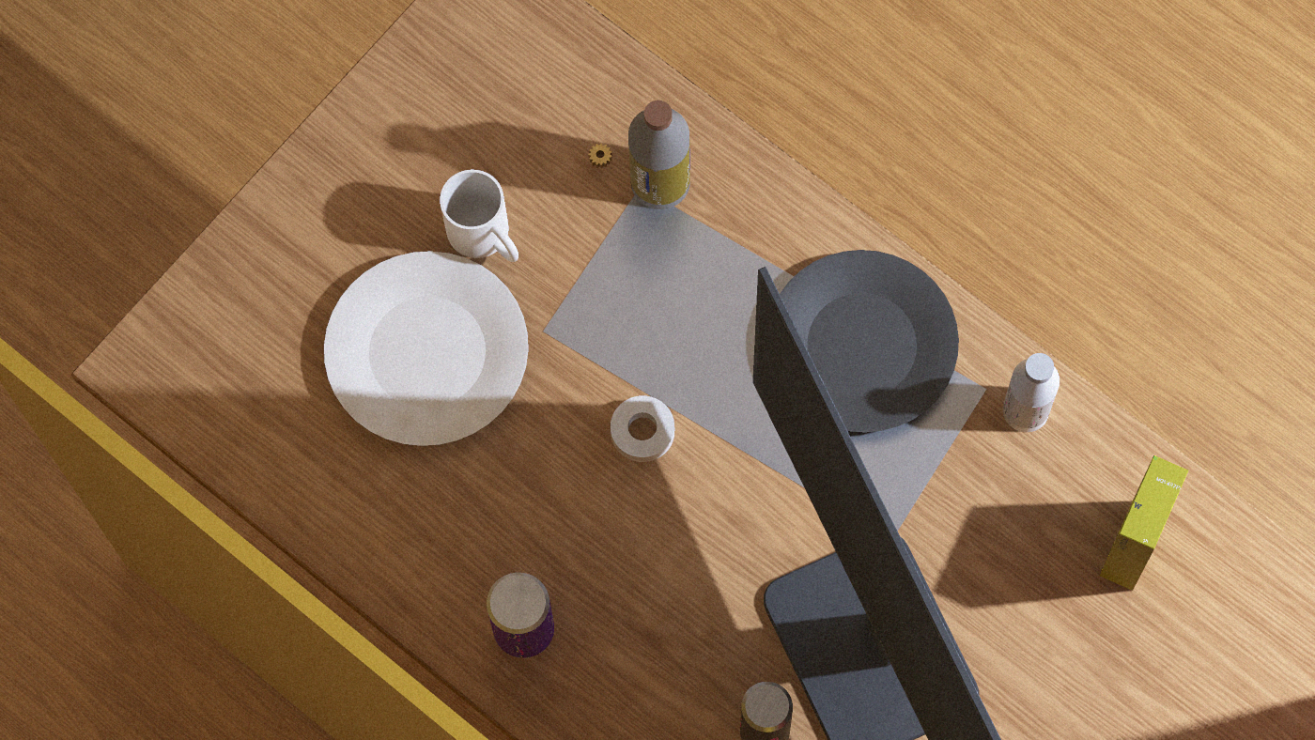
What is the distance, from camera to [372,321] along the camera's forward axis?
363.2 centimetres

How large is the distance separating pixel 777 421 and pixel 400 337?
0.461 meters

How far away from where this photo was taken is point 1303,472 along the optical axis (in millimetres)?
4260

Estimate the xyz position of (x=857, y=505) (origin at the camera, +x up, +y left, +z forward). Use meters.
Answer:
(-0.132, -0.194, 3.175)

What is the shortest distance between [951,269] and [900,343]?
752 mm

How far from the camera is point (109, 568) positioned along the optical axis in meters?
4.243

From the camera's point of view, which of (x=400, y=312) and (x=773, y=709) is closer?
(x=773, y=709)

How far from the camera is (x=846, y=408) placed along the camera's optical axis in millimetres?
3588

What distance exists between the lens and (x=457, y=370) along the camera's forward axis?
142.35 inches

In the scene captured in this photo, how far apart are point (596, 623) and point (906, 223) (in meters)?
1.043

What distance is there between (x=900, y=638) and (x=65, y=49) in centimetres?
174.6

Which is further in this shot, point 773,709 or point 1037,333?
point 1037,333

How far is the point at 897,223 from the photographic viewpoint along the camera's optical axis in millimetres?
4373

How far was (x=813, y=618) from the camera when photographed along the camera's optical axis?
351.8cm

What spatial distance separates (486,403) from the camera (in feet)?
11.791

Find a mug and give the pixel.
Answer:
(476, 215)

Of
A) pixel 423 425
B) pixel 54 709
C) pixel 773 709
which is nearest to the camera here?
pixel 773 709

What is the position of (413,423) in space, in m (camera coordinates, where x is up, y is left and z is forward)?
(-0.058, 0.267, 3.590)
